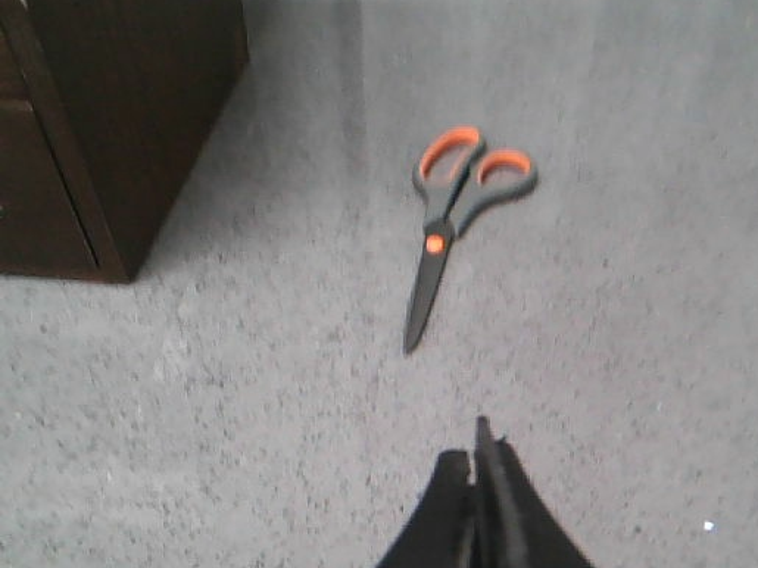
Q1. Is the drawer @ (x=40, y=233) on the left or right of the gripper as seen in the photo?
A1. left

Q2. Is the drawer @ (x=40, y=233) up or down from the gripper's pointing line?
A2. down

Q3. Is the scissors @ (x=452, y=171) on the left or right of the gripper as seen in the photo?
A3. left

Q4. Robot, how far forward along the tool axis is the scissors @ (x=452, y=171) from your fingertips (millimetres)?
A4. 369 millimetres

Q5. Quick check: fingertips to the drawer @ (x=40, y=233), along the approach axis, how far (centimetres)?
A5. 24.8 centimetres

